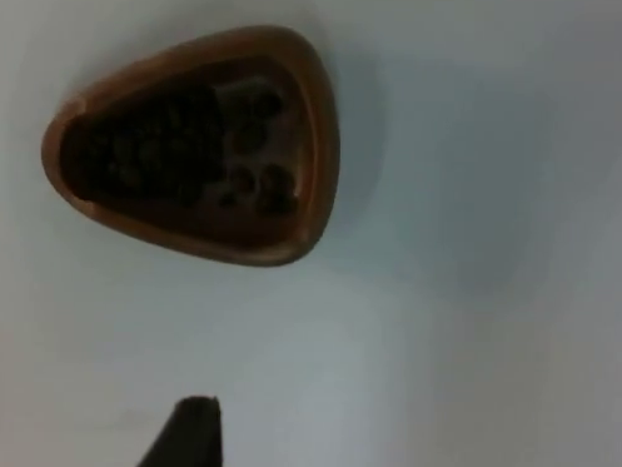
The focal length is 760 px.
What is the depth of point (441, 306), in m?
0.27
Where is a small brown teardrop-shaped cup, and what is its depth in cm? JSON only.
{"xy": [224, 227], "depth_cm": 24.6}
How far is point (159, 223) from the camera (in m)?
0.25
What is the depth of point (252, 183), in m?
0.24
